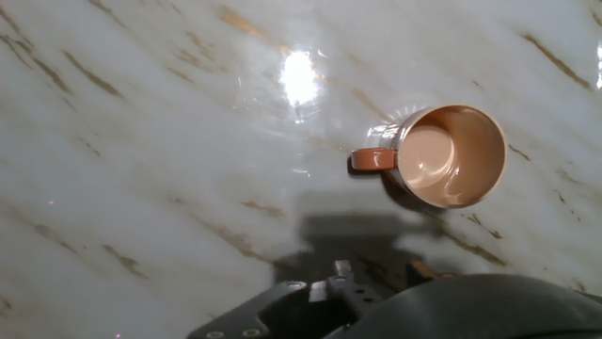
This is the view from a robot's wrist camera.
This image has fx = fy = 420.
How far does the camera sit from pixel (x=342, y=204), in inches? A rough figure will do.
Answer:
17 in.
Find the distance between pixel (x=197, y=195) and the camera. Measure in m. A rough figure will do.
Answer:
0.43 m.
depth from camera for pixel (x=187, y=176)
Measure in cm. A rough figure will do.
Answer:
43 cm.
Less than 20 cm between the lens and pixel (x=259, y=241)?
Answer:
No.
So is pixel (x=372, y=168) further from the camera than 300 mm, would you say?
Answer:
Yes.
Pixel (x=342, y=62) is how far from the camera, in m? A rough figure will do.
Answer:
0.42 m.
